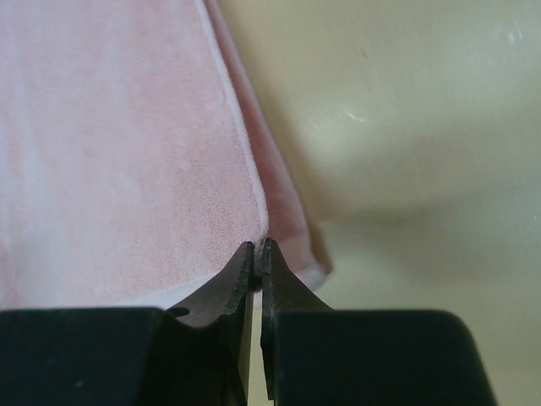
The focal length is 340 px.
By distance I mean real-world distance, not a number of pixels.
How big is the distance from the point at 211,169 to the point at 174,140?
31mm

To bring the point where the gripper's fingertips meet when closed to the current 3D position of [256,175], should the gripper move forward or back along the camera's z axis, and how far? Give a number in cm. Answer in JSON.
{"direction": "forward", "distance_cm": 2.5}

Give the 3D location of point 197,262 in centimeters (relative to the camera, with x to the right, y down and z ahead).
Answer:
(-4.5, 3.4, 20.0)

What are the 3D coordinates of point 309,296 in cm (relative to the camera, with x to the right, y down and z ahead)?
(1.0, 2.3, 8.6)

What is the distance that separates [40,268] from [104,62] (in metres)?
0.19

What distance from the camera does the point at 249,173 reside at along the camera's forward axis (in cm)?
17.5

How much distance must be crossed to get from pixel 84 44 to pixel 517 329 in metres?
0.29

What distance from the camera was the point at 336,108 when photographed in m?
0.15

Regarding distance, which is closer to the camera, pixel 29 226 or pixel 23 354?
pixel 23 354

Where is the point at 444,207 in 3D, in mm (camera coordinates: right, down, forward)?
(74, 1, 143)

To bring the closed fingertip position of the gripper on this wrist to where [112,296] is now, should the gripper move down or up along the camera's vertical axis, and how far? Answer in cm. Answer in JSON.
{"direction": "down", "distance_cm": 4.7}

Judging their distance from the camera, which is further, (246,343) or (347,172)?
(347,172)

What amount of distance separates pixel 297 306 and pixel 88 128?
0.22 m

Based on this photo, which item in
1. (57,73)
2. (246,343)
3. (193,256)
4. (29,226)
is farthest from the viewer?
(29,226)

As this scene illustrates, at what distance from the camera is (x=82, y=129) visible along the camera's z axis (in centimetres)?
23.2

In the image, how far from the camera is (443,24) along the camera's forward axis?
129 millimetres

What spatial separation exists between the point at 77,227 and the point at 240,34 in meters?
0.19

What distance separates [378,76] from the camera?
14.4cm

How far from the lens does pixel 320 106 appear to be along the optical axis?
6.23 inches

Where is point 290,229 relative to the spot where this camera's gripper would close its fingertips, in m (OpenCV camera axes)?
(0.015, -0.007, 0.022)

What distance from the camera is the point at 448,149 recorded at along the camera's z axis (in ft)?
0.45

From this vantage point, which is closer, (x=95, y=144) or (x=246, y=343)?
(x=246, y=343)

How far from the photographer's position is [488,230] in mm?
137

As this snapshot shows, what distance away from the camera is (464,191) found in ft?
0.45

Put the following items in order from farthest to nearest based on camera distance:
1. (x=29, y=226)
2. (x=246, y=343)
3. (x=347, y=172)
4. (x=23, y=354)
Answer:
1. (x=29, y=226)
2. (x=347, y=172)
3. (x=246, y=343)
4. (x=23, y=354)

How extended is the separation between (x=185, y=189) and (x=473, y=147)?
148 mm

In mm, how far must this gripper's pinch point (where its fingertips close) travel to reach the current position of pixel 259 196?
34
